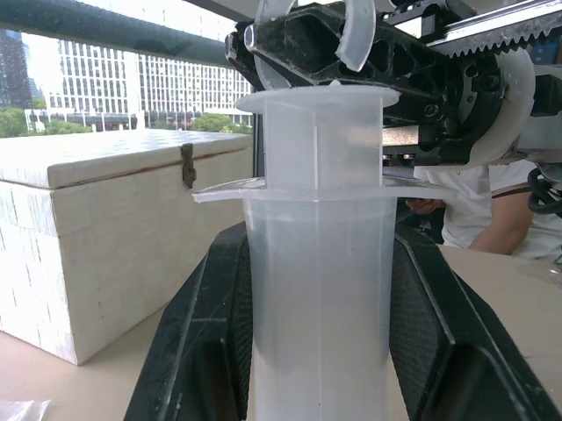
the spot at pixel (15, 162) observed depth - 23.5 centimetres
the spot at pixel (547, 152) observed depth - 16.5 centimetres
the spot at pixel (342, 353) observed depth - 8.0 centimetres
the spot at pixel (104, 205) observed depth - 25.9 centimetres
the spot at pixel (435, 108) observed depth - 11.0 centimetres
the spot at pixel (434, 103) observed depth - 11.0 centimetres
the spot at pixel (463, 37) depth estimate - 10.9 centimetres
